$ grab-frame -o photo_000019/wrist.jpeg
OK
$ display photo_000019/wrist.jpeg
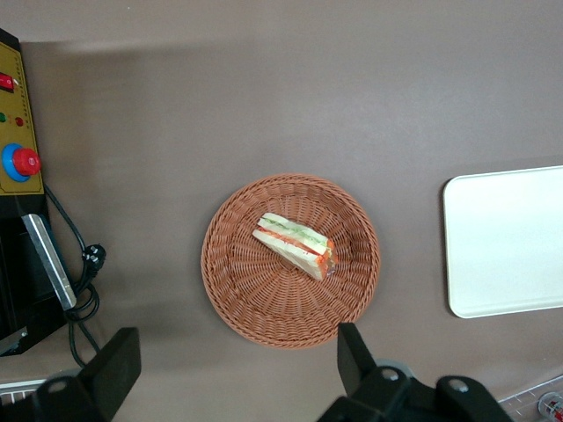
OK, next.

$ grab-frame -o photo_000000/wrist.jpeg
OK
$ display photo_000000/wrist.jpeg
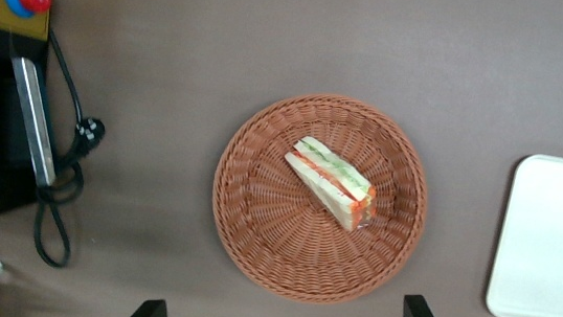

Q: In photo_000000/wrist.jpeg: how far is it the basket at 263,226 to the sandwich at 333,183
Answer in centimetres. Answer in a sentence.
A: I'd say 15.4 centimeters.
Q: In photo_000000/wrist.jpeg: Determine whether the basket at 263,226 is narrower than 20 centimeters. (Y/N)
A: N.
